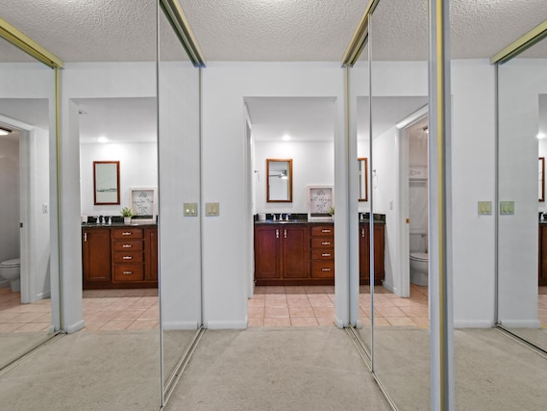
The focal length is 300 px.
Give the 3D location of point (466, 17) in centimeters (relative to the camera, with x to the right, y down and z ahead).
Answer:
(58, -56, 90)

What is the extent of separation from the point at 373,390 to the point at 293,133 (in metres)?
3.55

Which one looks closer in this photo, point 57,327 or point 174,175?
point 57,327

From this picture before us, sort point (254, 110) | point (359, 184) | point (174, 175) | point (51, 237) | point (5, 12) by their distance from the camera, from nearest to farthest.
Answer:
point (5, 12) < point (51, 237) < point (174, 175) < point (359, 184) < point (254, 110)

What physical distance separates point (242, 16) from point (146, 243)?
5.57 ft

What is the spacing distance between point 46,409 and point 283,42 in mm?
2589

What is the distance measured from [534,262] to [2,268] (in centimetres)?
122

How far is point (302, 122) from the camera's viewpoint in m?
3.93

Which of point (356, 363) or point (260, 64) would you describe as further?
point (260, 64)

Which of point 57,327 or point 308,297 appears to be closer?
point 57,327

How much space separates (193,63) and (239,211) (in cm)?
133

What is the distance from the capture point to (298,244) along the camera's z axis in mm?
4287

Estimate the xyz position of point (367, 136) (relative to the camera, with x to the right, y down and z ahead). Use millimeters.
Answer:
(632, -465, 2011)

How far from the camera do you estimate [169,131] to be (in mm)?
1810

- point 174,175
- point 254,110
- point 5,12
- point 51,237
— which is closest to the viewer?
point 5,12

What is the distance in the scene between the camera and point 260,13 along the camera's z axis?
2.09m

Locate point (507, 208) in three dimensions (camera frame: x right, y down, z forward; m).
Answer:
(0.56, 0.01, 0.72)

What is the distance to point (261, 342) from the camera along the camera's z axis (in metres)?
2.47

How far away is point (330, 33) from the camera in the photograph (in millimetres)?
2329

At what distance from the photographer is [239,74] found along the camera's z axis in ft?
9.02

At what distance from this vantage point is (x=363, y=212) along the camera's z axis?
6.80 ft

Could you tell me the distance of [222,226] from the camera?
2.73m

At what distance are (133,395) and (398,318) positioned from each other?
4.31 ft
